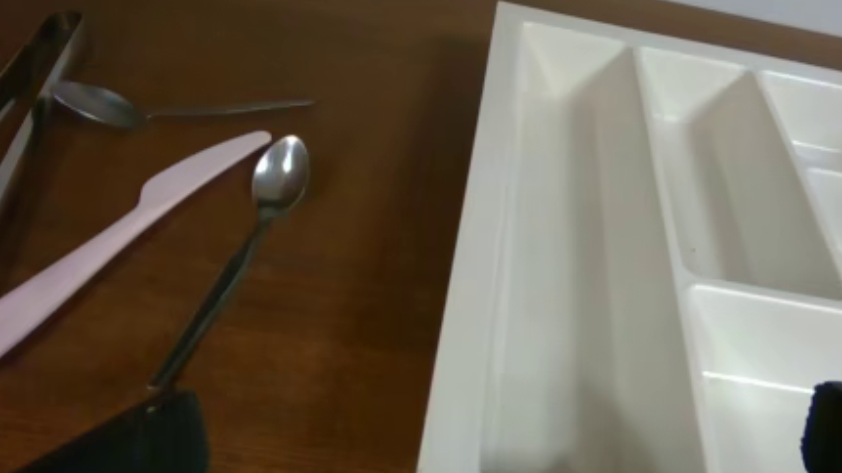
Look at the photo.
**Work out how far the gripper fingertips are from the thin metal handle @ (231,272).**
22.0 centimeters

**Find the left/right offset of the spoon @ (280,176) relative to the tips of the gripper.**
left 11.1 centimeters

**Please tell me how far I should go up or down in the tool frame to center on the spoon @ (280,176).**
down 5.5 centimeters

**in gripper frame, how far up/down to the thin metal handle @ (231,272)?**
down 8.1 centimeters

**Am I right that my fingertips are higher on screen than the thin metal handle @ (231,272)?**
no

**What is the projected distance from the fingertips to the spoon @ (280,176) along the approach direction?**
20.9 centimeters

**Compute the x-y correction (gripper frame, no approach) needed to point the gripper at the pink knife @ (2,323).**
left 18.9 centimeters, down 7.4 centimeters

